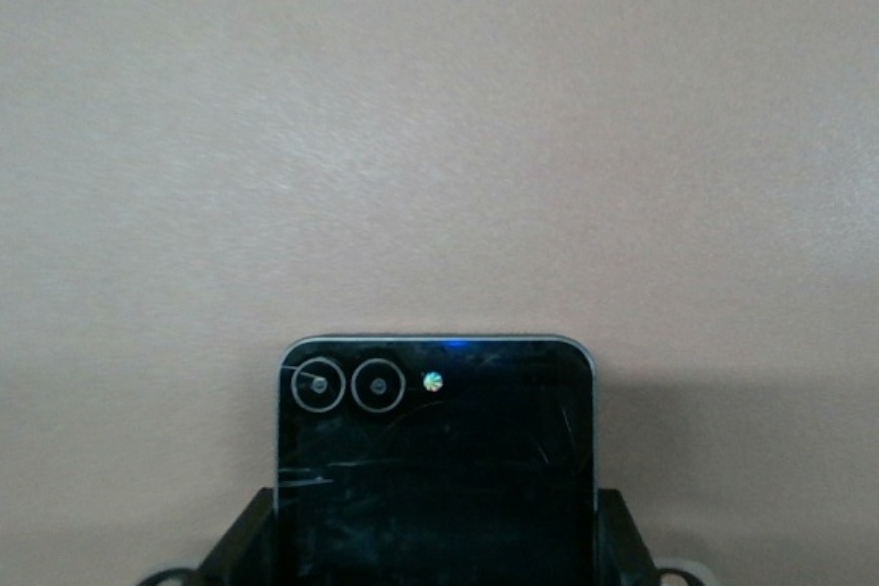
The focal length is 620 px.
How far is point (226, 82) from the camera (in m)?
0.160
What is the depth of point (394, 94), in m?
0.162
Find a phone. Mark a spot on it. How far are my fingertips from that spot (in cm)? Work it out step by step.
Where the fingertips would meet: pixel (439, 512), depth ≈ 16.4 cm
Phone: pixel (435, 483), depth ≈ 14.1 cm
Ahead = object depth - fingertip depth = 14.1 - 16.4 = -2.3 cm
Right of the fingertips ≈ 0.1 cm
Down from the fingertips ≈ -1.6 cm
Distance = √(ahead² + right² + down²) = √((-2.3)² + 0.1² + (-1.6)²) = 2.8 cm
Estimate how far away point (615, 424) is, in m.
0.161
